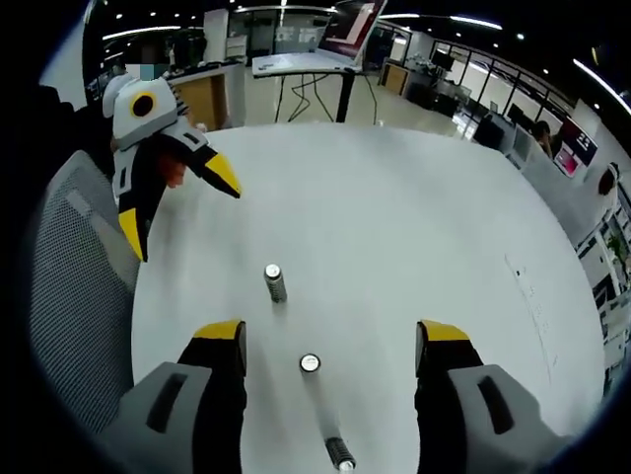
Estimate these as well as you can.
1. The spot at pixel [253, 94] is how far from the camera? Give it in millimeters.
Close to 2783 mm.
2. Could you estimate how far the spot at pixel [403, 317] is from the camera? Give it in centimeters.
That's 20.6 cm.
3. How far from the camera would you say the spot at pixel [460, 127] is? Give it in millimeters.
Maybe 3097 mm.
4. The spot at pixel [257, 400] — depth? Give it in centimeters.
It's roughly 13.8 cm from the lens.
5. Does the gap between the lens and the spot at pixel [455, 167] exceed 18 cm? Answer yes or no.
yes
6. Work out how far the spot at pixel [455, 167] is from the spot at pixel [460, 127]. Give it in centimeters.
404.8 cm
